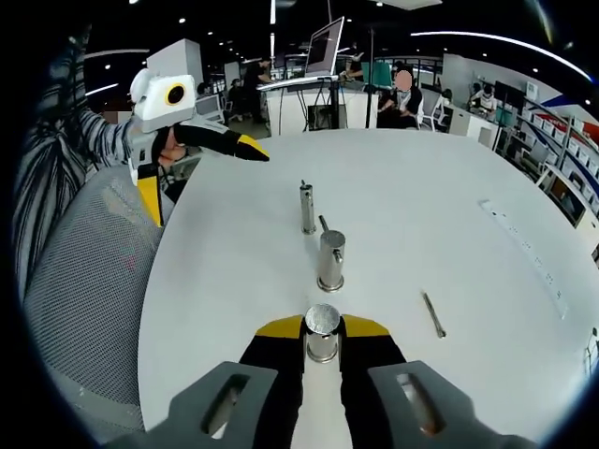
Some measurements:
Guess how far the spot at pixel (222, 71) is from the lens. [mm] The depth is 3094 mm.
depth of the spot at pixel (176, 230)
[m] Depth: 0.267 m.
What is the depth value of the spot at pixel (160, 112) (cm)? I'd estimate 13.5 cm.
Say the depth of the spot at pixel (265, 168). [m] Maybe 0.391 m.
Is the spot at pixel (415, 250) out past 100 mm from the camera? yep
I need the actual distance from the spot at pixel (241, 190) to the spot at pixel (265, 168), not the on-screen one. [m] That's roughly 0.083 m.
